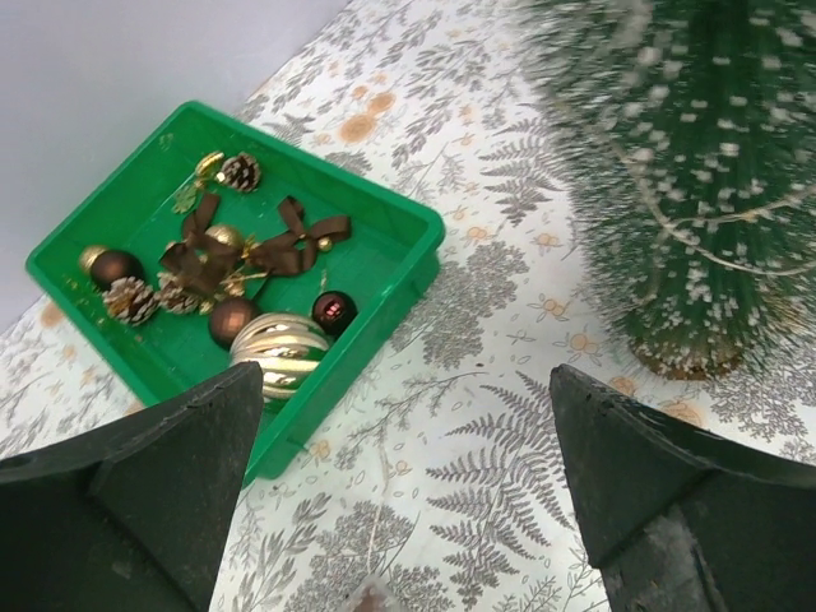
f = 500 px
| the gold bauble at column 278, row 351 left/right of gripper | left |
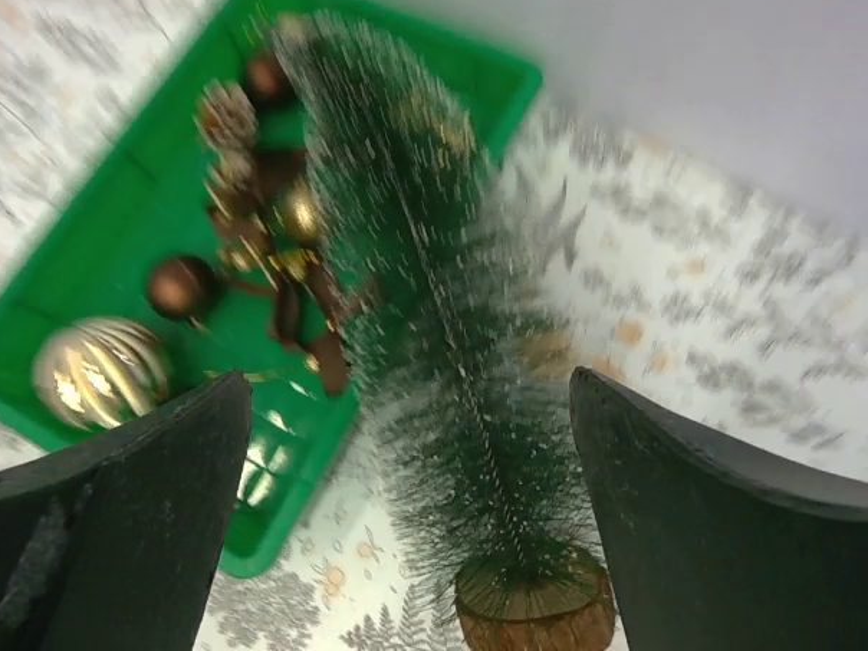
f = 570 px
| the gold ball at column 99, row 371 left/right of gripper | left |
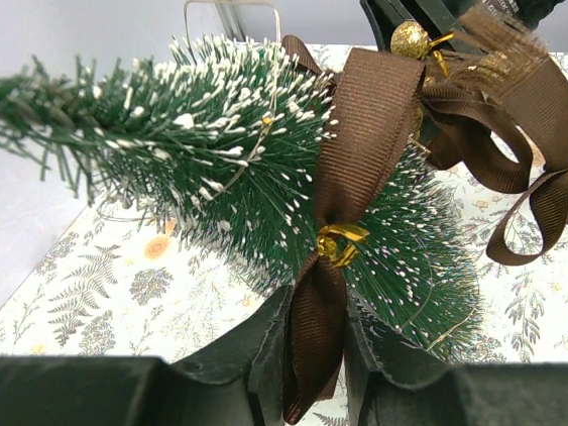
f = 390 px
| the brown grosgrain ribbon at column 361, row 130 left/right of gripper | right |
